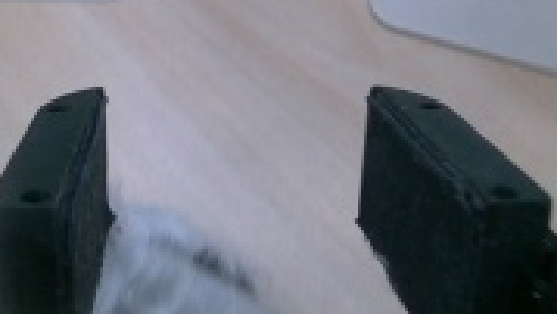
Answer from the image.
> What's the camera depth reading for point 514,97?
As far as I can tell, point 514,97 is 7.1 inches from the camera.
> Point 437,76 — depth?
Seen from the camera, point 437,76 lies at a depth of 7.2 inches.
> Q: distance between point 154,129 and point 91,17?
Point 91,17 lies at a distance from point 154,129 of about 1.8 inches.
